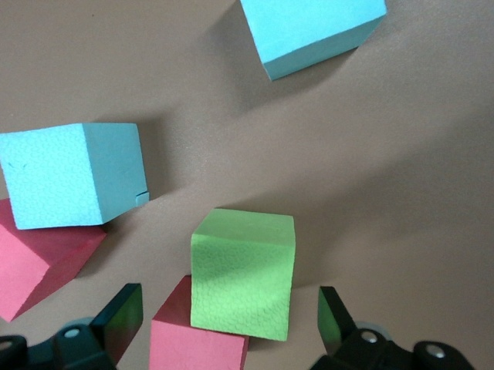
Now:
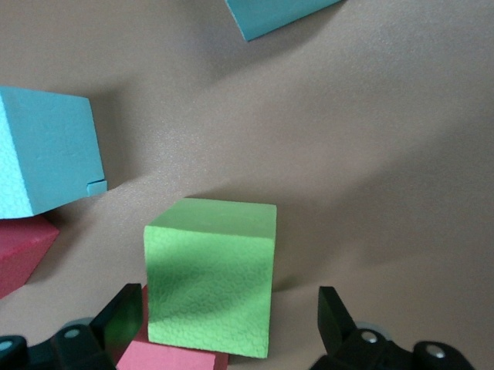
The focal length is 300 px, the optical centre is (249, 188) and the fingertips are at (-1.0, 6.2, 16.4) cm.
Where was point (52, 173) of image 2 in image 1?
[114, 189]
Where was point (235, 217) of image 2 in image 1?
[260, 227]
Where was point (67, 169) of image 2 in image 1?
[123, 184]
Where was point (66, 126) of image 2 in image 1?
[122, 149]
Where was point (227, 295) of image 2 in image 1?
[256, 290]
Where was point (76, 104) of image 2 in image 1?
[128, 130]
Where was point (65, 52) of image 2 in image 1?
[118, 85]
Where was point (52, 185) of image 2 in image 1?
[114, 198]
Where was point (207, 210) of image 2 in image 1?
[237, 220]
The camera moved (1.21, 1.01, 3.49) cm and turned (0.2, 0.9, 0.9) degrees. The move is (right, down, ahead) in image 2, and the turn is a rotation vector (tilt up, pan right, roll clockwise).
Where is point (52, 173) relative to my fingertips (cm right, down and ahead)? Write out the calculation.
Same point in image 1: (114, 189)
Lens distortion: small
Corrected for the turn = (114, 189) rotated by (-0.2, -0.9, -0.9) degrees = (108, 192)
Parallax in x = 108 - 52 = 56 px
Pixels from centre = 108 - 249 = -141 px
Depth = (focal length * move right - pixels from centre * move ahead) / parallax = (300 * 1.21 - (-141) * 3.49) / 56 = (363 - (-492.09)) / 56 = 855.09 / 56 = 15.3 cm
Right of the camera = (x - centre x) * depth / focal length = (52 - 249) * 15.3 / 300 = -10.0 cm
Down from the camera = (y - centre y) * depth / focal length = (173 - 188) * 15.3 / 300 = -0.8 cm
From the fingertips = (right, down, depth) - fingertips = (-10.0, -0.8, 15.3) - (-1.0, 6.2, 16.4) = (-9.0, -7.0, -1.1) cm
Between the fingers? no
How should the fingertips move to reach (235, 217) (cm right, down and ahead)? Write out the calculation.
Same point in image 1: (260, 227)
Lens distortion: small
Corrected for the turn = (260, 227) rotated by (-0.2, -0.9, -0.9) degrees = (256, 228)
Parallax in x = 256 - 235 = 21 px
Pixels from centre = 256 - 249 = 7 px
Depth = (focal length * move right - pixels from centre * move ahead) / parallax = (300 * 1.21 - 7 * 3.49) / 21 = (363 - 24.43) / 21 = 338.57 / 21 = 16.1 cm
Right of the camera = (x - centre x) * depth / focal length = (235 - 249) * 16.1 / 300 = -0.8 cm
Down from the camera = (y - centre y) * depth / focal length = (217 - 188) * 16.1 / 300 = 1.6 cm
From the fingertips = (right, down, depth) - fingertips = (-0.8, 1.6, 16.1) - (-1.0, 6.2, 16.4) = (0.2, -4.6, -0.3) cm
Between the fingers? no
